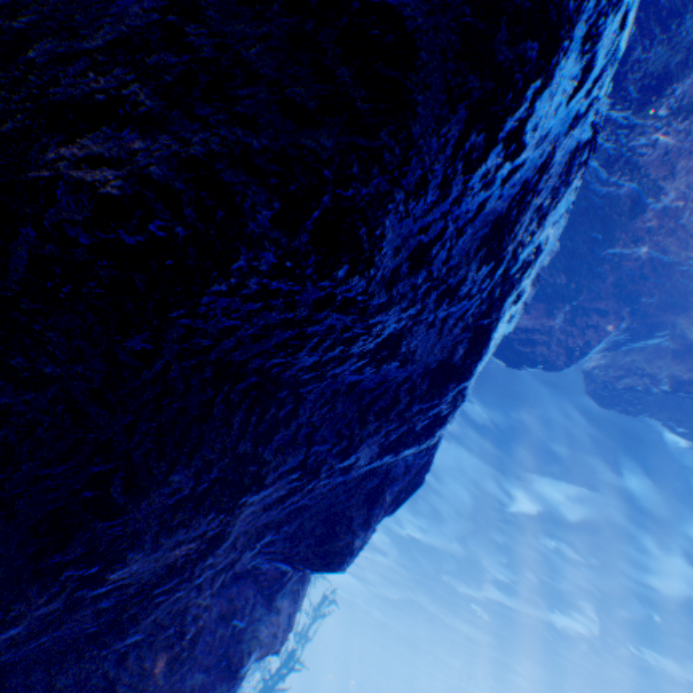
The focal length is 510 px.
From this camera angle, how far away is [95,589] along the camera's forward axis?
220 cm

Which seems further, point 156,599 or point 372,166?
point 156,599

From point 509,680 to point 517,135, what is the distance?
45.9 meters

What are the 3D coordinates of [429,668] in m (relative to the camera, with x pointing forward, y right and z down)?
(49.52, 8.40, 32.47)

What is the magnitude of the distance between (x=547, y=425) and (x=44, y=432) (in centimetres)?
1337

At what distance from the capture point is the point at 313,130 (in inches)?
52.9

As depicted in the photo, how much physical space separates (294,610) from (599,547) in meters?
15.2

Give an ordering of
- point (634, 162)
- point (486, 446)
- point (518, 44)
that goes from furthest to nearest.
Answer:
point (486, 446) → point (634, 162) → point (518, 44)

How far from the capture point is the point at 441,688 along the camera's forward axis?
55961 millimetres

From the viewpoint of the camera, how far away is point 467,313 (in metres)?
2.42

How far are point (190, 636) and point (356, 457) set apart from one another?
154 centimetres

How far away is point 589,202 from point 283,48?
6.01 metres

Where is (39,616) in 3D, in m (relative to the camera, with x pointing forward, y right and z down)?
(2.08, -1.24, 1.10)

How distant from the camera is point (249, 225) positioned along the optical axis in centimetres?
140

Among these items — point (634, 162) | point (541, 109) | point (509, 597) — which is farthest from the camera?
point (509, 597)

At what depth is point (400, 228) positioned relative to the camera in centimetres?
158

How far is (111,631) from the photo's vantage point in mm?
2609

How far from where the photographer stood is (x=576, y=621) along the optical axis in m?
22.2

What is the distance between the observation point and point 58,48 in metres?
1.28

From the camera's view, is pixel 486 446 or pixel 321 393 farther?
pixel 486 446

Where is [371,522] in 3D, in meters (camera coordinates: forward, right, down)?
(3.70, 0.19, 1.30)

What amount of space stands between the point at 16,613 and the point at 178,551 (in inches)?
25.0

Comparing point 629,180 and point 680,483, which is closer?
point 629,180
